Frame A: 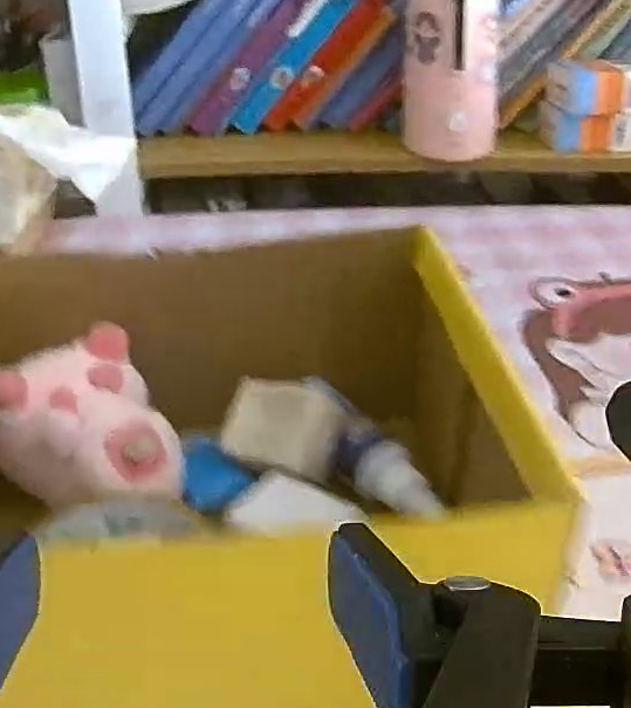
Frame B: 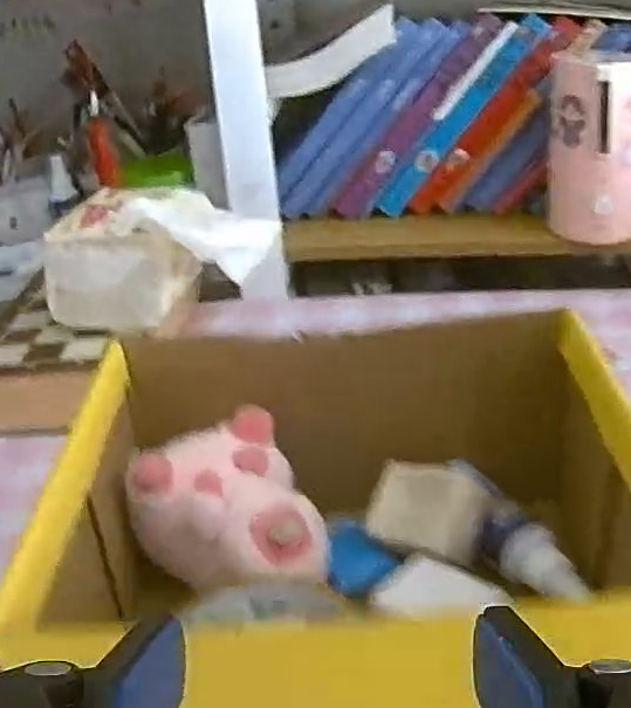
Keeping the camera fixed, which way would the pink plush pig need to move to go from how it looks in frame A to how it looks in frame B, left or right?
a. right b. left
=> a
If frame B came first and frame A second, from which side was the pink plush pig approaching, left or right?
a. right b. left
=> a
